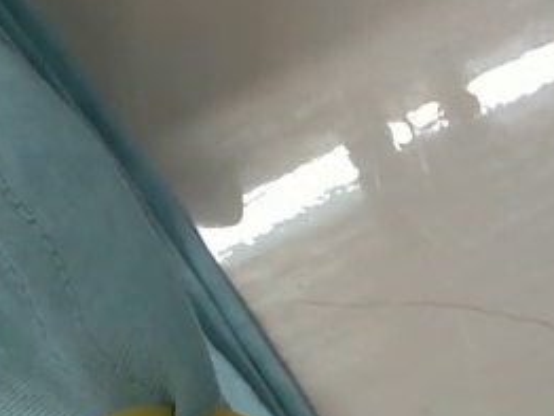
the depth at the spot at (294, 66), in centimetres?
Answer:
About 12.1 cm
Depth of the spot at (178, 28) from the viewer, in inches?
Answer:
About 4.6 in
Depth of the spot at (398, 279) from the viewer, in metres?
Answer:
About 0.141 m
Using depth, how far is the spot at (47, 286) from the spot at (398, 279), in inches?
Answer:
About 2.3 in
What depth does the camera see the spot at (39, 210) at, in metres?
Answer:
About 0.110 m
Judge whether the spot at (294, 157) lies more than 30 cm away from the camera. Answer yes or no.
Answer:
No
